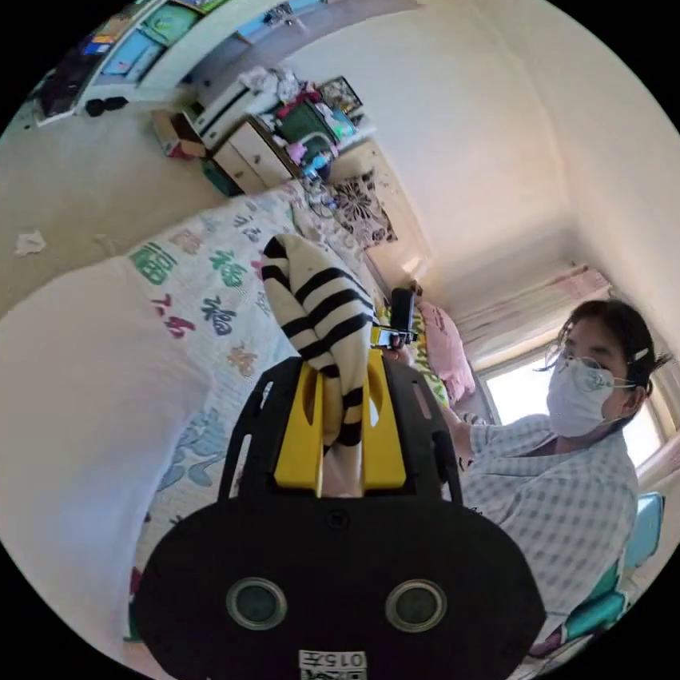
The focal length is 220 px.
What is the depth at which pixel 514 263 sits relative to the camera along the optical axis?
1.92 meters

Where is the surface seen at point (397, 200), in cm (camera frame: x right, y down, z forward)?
(49.8, -121.4, 169.9)

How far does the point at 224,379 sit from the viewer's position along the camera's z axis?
368 millimetres

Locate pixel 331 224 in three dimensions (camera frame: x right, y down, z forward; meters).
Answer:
(-0.059, -0.756, 1.349)

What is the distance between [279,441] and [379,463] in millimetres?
34

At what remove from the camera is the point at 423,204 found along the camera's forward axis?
5.600ft

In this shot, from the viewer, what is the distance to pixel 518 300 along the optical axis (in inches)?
72.20

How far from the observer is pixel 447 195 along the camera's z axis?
1616mm

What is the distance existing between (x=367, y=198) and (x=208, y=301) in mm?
1513

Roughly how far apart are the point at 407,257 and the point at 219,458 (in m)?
2.18

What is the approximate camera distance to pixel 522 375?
5.578 ft

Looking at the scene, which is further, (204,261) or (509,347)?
(509,347)

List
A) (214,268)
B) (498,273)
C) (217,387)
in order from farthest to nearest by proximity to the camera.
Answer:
(498,273) → (214,268) → (217,387)

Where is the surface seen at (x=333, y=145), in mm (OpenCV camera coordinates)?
(-52, -1426, 1271)

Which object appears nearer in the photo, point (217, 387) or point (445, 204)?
point (217, 387)

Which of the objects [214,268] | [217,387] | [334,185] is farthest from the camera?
[334,185]

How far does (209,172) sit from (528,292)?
9.855ft

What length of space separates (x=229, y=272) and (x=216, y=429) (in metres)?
0.36

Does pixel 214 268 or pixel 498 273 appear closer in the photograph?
pixel 214 268

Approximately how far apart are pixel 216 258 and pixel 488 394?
2.29 meters

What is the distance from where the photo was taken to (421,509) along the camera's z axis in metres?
0.05

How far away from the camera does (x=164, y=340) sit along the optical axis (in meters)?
0.29

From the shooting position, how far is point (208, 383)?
13.32 inches
